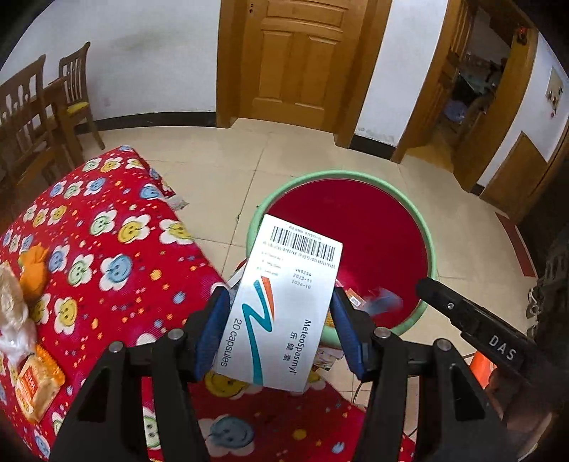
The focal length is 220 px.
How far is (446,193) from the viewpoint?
1.35m

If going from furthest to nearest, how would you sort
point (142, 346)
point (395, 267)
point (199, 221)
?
point (199, 221) → point (395, 267) → point (142, 346)

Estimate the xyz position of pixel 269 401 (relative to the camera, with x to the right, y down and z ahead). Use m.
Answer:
(-0.008, 0.108, 0.112)

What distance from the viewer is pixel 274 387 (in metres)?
0.09

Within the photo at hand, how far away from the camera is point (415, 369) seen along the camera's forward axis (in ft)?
0.19

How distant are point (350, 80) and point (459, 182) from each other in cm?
139.6

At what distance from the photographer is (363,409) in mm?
119

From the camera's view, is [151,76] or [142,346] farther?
[151,76]

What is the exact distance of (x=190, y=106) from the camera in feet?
4.32

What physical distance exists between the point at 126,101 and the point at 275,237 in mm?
2033

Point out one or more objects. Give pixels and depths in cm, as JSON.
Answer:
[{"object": "red bin", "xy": [432, 255], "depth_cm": 23.5}, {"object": "white medicine box", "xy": [288, 302], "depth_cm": 10.6}, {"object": "desk", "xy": [117, 255], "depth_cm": 16.0}]

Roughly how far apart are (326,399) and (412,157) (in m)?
2.03

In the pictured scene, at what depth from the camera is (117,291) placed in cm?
14.1

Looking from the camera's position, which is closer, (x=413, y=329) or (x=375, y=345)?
(x=375, y=345)

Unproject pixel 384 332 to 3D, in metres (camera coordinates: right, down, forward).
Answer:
(0.041, 0.039, 0.075)

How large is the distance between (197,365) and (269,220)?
7.9 centimetres

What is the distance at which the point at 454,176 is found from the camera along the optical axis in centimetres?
160.2

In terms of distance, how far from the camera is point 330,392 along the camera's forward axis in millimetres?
122
